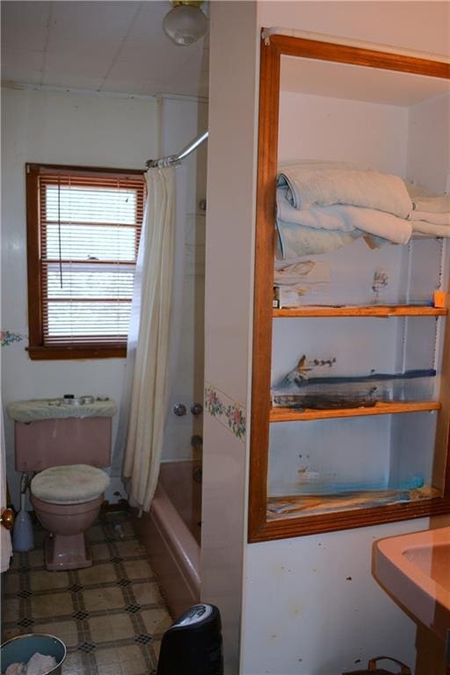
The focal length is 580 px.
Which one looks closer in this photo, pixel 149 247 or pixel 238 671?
pixel 238 671

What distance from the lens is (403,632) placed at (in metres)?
1.93

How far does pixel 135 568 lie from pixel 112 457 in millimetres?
757

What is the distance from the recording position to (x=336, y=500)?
6.11ft

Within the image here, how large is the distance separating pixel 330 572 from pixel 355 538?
130mm

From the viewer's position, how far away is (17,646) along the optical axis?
79.2 inches

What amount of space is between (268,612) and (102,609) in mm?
1174

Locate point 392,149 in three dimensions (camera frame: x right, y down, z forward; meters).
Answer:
(0.58, -0.65, 2.01)

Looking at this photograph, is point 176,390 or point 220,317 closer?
point 220,317

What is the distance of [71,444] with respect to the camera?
10.5 ft

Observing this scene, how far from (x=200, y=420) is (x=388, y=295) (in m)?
1.71

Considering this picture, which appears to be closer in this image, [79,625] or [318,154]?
[318,154]

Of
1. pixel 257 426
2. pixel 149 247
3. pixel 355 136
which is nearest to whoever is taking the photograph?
pixel 257 426

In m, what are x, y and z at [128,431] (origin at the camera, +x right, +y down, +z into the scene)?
(-0.53, 0.51, 3.16)

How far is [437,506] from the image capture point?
6.31 ft

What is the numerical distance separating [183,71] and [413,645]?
273 centimetres

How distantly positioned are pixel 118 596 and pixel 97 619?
0.20m

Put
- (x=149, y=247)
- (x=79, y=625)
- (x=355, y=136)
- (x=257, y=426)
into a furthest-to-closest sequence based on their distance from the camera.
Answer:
1. (x=149, y=247)
2. (x=79, y=625)
3. (x=355, y=136)
4. (x=257, y=426)

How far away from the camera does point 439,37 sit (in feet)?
5.56

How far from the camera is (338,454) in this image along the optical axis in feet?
6.66

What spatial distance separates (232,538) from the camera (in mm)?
1772

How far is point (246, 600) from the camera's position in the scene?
1.70 m

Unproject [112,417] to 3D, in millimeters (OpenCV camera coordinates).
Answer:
(-649, 462, 3314)
